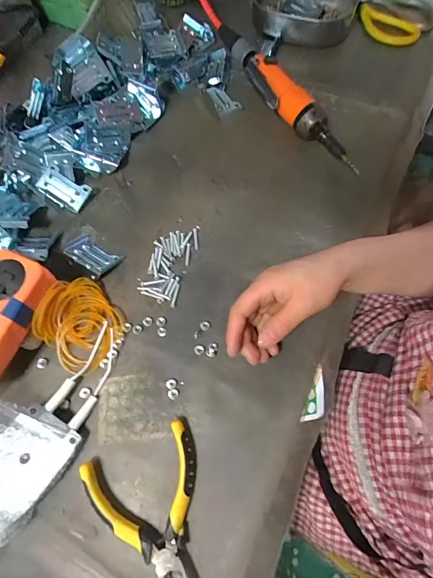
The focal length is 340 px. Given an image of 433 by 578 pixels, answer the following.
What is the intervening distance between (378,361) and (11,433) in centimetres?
37.0

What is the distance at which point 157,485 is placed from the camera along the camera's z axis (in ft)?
0.99

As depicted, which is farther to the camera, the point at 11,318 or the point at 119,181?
the point at 119,181

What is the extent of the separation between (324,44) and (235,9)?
0.21 metres

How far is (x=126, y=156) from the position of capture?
0.45m

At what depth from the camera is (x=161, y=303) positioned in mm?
372

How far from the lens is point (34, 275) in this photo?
31.9 centimetres

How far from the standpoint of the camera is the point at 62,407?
13.20 inches

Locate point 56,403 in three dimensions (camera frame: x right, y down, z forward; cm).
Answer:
(-15.3, 10.9, 32.4)

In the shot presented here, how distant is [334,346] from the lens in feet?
1.17

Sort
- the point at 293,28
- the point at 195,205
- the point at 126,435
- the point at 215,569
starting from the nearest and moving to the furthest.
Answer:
the point at 215,569
the point at 126,435
the point at 195,205
the point at 293,28

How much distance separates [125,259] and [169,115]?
23.5 centimetres

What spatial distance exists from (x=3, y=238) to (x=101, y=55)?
0.28 meters

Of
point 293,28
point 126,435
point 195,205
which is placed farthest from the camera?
point 293,28

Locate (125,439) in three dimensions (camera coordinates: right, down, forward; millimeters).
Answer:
(-87, 143, 323)

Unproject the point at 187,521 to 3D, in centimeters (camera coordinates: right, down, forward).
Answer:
(-2.5, 20.2, 29.6)

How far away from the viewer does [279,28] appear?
51.6 centimetres

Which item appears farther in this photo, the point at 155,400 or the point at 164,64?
the point at 164,64

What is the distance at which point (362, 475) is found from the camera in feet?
1.16

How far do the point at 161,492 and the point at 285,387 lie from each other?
147 mm

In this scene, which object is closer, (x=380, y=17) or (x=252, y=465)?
(x=252, y=465)

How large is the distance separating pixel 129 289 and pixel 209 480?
21.0 cm

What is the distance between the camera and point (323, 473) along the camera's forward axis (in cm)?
41.0
